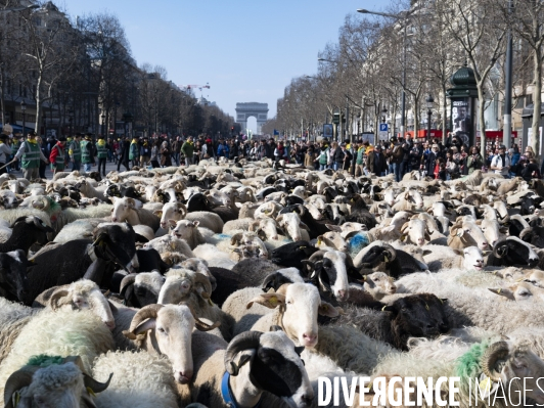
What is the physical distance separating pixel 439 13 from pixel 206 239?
20.4 metres

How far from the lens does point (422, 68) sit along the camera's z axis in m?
38.8

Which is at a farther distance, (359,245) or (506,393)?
(359,245)

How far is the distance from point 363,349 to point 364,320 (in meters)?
0.56

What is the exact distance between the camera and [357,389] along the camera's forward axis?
418 centimetres

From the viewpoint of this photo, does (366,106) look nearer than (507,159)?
No

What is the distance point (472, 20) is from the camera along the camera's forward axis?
27.4 meters

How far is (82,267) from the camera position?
7.14m

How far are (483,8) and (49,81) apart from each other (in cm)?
4613

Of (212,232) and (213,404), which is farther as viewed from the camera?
(212,232)

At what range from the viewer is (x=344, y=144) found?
39.5 m

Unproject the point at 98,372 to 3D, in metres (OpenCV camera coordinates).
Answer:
(-1.13, 1.10, 4.54)

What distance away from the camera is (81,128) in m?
77.8

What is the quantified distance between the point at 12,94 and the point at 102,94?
35.5 feet

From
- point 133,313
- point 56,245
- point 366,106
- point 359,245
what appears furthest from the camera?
point 366,106

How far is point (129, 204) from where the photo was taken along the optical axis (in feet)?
35.7

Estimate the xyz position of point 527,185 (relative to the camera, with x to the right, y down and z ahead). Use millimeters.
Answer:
(5985, -432, 16253)

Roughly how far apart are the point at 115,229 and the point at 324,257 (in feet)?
7.13

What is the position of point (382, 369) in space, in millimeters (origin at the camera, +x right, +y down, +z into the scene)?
(714, 1067, 4468)

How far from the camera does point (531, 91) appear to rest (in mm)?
60366

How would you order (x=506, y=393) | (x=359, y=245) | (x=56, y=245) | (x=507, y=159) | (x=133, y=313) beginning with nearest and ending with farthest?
(x=506, y=393) → (x=133, y=313) → (x=56, y=245) → (x=359, y=245) → (x=507, y=159)

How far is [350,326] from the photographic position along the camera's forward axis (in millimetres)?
5371

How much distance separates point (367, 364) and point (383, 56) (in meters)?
45.7
